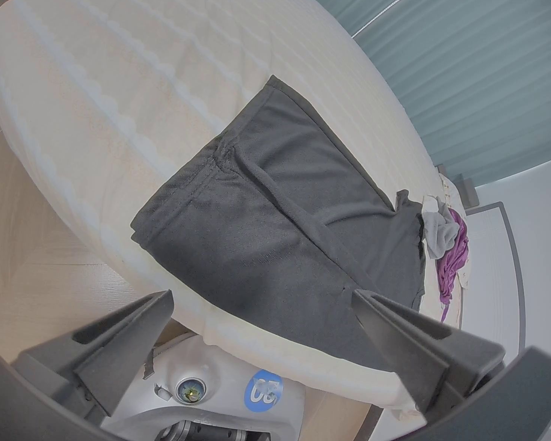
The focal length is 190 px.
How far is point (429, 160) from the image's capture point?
3.480 feet

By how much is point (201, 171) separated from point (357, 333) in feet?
0.993

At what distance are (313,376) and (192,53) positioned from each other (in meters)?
0.447

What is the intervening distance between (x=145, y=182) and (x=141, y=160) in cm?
2.0

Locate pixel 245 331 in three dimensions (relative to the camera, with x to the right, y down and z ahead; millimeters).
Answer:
(-28, 110, 179)

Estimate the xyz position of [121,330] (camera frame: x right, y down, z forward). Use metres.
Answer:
(-0.052, 0.040, 0.051)

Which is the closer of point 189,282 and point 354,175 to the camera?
point 189,282

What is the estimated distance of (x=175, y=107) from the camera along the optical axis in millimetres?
161

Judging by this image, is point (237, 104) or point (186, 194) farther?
point (237, 104)

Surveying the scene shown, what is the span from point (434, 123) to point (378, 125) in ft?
4.386

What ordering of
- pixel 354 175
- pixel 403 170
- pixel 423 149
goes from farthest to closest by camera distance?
pixel 423 149, pixel 403 170, pixel 354 175

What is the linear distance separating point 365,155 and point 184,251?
40.5cm

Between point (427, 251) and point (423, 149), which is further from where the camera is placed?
point (423, 149)

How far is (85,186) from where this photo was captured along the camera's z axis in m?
0.112

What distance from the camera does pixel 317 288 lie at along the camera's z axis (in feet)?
0.737

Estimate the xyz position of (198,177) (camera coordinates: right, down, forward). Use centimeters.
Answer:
(-7.0, -3.8, 16.4)

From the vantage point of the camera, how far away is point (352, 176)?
1.077ft

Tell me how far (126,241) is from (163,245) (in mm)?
31

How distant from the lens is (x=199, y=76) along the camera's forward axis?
0.183m

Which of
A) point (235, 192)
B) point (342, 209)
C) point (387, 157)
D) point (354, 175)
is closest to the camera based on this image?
point (235, 192)

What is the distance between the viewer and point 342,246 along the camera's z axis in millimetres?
265

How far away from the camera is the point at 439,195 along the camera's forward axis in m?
1.003

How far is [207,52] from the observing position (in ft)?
0.641
